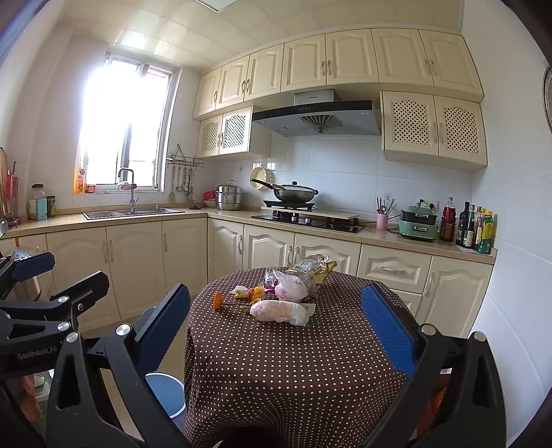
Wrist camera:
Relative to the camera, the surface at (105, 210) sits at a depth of 1.35 m.
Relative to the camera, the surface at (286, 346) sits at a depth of 0.34 m.
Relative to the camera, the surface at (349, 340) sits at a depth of 0.36 m.
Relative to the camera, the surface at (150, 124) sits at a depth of 1.73 m.
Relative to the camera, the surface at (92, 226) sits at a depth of 0.91 m.
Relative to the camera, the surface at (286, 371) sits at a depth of 0.28 m.
